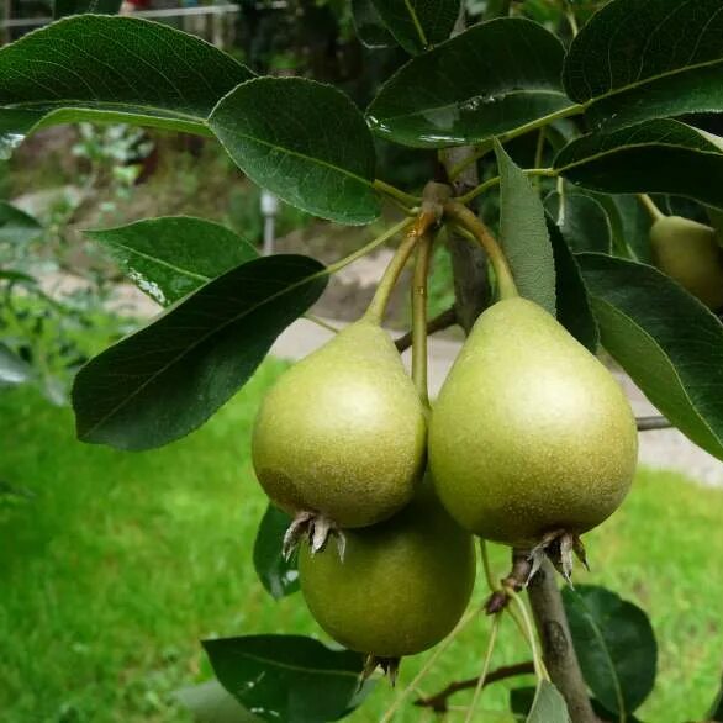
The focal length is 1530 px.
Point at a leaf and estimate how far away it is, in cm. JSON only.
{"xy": [679, 167], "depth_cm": 37.2}
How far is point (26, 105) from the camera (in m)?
0.360
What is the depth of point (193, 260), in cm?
42.1
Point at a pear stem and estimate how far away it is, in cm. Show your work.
Location: (486, 244)
Edges: (452, 200), (518, 295)
Apparent span = sqrt((518 - 452)^2 + (295 - 200)^2) = 116 px
Real span ≈ 2.9 cm
Distance = focal length * real span / apparent span = 1530 * 2.9 / 116 = 38.2 cm
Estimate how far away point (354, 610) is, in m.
0.364
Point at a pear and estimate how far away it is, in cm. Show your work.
Location: (529, 433)
Edges: (507, 300), (554, 561)
Apparent span = sqrt((554 - 507)^2 + (561 - 300)^2) = 265 px
Real span ≈ 5.8 cm
Distance = focal length * real span / apparent span = 1530 * 5.8 / 265 = 33.5 cm
